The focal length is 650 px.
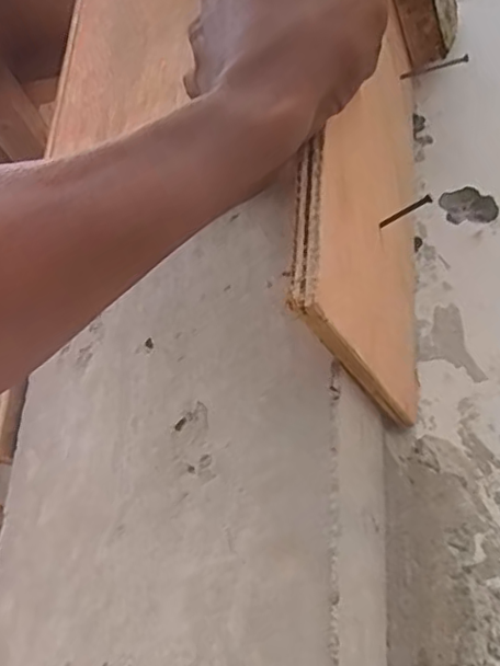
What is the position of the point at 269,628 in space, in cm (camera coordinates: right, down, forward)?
(0.8, 12.2, 26.5)

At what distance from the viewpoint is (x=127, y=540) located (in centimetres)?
30.4

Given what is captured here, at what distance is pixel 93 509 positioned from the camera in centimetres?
31.7

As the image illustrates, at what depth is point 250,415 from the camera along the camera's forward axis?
1.006 ft

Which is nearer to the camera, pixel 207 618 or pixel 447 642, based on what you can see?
pixel 207 618

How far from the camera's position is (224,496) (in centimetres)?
29.4

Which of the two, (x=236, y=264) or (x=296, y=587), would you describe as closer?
(x=296, y=587)

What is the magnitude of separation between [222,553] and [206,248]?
0.158m

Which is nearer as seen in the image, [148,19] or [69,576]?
[69,576]

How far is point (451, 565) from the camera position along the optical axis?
1.122ft

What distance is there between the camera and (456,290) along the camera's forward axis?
0.428 metres

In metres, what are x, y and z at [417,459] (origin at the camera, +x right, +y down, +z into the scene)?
(0.094, 0.072, 0.367)

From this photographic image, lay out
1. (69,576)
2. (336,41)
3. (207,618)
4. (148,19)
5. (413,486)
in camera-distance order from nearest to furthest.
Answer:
(336,41)
(207,618)
(69,576)
(413,486)
(148,19)

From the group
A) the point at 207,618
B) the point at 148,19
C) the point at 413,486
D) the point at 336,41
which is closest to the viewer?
the point at 336,41

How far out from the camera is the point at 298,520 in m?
0.277

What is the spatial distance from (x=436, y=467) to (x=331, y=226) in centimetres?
16.5

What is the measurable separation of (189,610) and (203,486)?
0.054 metres

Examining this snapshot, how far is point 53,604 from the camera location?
1.004 feet

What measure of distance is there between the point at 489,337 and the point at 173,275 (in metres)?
0.202

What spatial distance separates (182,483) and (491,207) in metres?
0.285

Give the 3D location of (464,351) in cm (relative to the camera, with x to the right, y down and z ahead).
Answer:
(13.3, 1.2, 41.0)

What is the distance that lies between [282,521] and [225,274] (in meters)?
0.130

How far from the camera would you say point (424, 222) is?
45.1 centimetres
